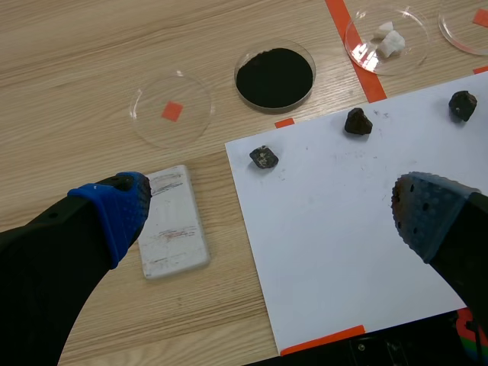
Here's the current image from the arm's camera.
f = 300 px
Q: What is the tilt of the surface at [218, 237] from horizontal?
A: 0°
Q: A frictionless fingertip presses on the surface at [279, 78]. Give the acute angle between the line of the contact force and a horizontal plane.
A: 88°
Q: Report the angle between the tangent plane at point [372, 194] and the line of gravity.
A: 90°
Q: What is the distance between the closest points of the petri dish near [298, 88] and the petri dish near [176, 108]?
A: 0.029 m
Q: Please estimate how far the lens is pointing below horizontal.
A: 72°
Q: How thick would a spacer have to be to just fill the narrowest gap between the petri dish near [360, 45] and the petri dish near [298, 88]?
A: 0.039 m
